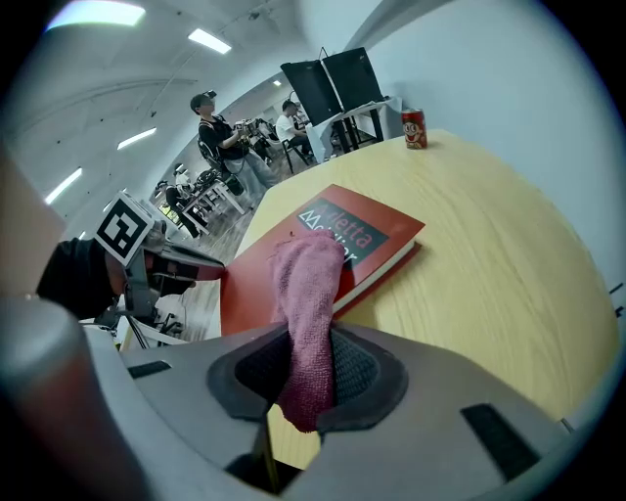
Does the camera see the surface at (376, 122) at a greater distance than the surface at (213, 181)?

Nope.

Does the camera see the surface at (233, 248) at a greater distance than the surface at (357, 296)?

Yep.

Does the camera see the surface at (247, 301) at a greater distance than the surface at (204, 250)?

Nope.

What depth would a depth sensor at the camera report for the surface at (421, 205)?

~6.9 inches.

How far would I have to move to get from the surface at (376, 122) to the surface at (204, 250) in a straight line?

~126.3 inches.

